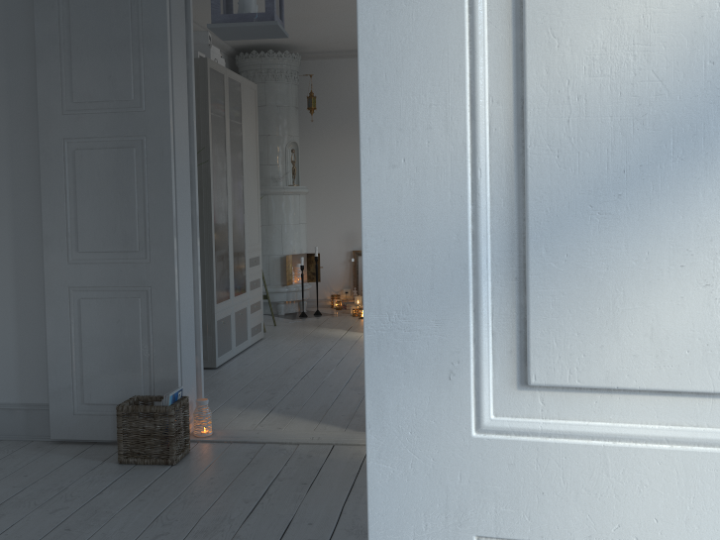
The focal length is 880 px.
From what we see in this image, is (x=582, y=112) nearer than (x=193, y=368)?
Yes

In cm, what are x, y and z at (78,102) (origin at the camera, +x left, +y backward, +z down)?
(135, -414, -80)

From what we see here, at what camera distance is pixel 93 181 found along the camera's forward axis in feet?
13.6

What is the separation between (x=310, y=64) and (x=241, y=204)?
358cm

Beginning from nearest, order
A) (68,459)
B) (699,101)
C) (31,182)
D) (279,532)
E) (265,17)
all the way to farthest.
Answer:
(699,101), (265,17), (279,532), (68,459), (31,182)

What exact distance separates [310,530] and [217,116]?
3.48 m

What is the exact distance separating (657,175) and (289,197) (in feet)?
27.3

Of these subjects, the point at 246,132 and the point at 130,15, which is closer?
the point at 130,15

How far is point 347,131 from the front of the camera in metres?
9.67

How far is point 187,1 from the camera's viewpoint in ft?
14.4

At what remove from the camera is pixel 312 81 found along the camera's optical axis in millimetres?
9669

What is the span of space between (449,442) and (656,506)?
0.22 m

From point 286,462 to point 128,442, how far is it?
715 mm

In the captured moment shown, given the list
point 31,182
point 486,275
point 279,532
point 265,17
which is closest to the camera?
point 486,275

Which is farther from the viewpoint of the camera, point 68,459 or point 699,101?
point 68,459

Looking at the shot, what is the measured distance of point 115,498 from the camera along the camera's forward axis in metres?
3.46

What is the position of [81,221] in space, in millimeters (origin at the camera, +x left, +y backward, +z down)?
(1339, -4179, -234)

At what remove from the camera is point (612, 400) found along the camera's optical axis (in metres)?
0.93

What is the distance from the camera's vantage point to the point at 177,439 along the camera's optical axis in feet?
13.0

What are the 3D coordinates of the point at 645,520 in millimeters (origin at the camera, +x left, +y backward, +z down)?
(-295, -927, 259)

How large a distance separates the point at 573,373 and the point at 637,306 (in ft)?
0.31

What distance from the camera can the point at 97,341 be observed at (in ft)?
13.8

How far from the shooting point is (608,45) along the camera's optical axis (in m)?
0.90
